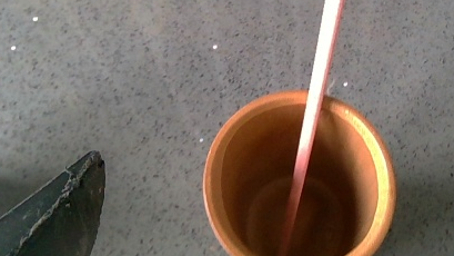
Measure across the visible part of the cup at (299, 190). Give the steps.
Real span ~ 7.9 cm
Edge pixels: (206, 168), (392, 212)
Apparent span = sqrt((392 - 206)**2 + (212 - 168)**2) = 191 px
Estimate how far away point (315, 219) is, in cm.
29.1
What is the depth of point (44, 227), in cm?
7.4
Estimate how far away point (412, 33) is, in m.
0.366
